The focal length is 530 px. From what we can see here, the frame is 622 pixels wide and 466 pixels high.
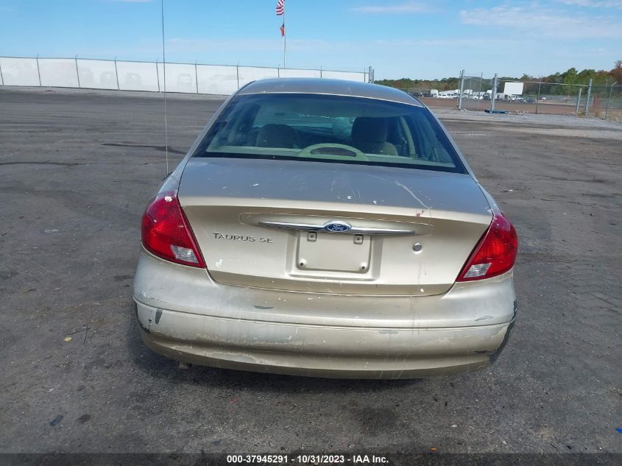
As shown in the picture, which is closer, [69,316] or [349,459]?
[349,459]

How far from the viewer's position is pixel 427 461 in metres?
2.37

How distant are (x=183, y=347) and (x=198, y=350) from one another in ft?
0.23

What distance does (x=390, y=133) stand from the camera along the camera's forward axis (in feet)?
11.2

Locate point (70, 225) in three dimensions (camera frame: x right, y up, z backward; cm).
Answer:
(-257, 8, -568)

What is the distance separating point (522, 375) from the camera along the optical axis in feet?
10.3

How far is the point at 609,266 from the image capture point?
199 inches

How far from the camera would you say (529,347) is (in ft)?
11.4

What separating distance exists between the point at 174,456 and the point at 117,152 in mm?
9424

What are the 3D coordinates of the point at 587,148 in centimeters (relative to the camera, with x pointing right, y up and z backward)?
(779, 239, -1503)

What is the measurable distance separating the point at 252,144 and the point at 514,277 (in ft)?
8.97

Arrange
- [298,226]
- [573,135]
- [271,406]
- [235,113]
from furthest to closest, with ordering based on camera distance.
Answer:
[573,135], [235,113], [271,406], [298,226]

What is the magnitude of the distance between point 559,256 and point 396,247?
144 inches

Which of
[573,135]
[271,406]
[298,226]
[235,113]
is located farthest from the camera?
[573,135]

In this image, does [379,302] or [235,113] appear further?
[235,113]

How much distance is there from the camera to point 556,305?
412 centimetres

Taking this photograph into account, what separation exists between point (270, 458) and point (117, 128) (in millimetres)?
14831

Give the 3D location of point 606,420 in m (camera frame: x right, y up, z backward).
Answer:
(1.50, -0.95, -2.71)

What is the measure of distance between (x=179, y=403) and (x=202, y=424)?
0.72ft

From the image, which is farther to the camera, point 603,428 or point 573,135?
point 573,135

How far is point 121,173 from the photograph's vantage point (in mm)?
8594

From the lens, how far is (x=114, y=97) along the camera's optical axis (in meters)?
36.2

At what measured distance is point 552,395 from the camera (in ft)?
9.61
